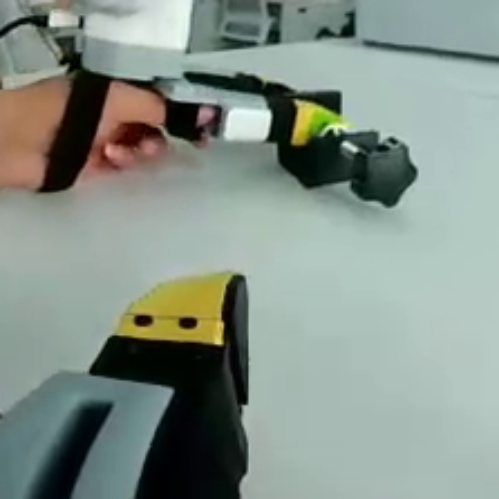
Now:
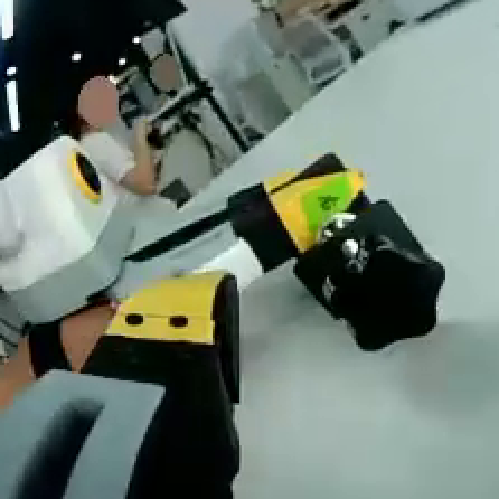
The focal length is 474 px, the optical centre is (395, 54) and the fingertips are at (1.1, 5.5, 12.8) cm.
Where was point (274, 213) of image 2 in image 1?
[294, 108]
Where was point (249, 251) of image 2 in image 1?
[268, 120]
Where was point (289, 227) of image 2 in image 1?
[298, 123]
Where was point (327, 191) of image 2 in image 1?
[329, 110]
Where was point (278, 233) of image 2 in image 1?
[290, 122]
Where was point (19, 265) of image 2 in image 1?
[119, 24]
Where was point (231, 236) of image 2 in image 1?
[263, 104]
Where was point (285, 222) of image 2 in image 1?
[297, 118]
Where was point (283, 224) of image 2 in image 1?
[295, 119]
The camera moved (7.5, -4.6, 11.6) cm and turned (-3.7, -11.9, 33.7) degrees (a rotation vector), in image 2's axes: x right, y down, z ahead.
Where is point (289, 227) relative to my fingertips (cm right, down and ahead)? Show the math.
In image 1: (298, 123)
Lens distortion: large, but it has little effect on this depth
Without the rotation = (298, 123) rotated by (3.7, 11.9, -33.7) degrees = (437, 106)
Disparity in x = 437 - 289 = 148 px
Pixels from centre = 437 - 395 = 42 px
Depth = (focal length * move right - pixels from centre * move ahead) / disparity = (474 * 7.5 - 42 * 11.6) / 148 = (3555 - 487.2) / 148 = 3067.8 / 148 = 20.7 cm
Right of the camera ~ -4.9 cm
Down from the camera ~ 8.1 cm
Offset = (right, down, depth) - fingertips = (-4.9, 8.1, 20.7) - (1.1, 5.5, 12.8) = (-6.0, 2.6, 7.9) cm
If I closed now, would that point be between the fingertips? no
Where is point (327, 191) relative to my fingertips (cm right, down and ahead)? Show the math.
In image 1: (329, 110)
Lens distortion: small
Without the rotation = (329, 110) rotated by (3.7, 11.9, -33.7) degrees = (456, 80)
Disparity in x = 456 - 327 = 129 px
Pixels from centre = 456 - 395 = 61 px
Depth = (focal length * move right - pixels from centre * move ahead) / disparity = (474 * 7.5 - 61 * 11.6) / 129 = (3555 - 707.6) / 129 = 2847.4 / 129 = 22.1 cm
Right of the camera ~ -3.3 cm
Down from the camera ~ 6.6 cm
Offset = (right, down, depth) - fingertips = (-3.3, 6.6, 22.1) - (1.1, 5.5, 12.8) = (-4.4, 1.1, 9.3) cm
If I closed now, would that point be between the fingertips? no
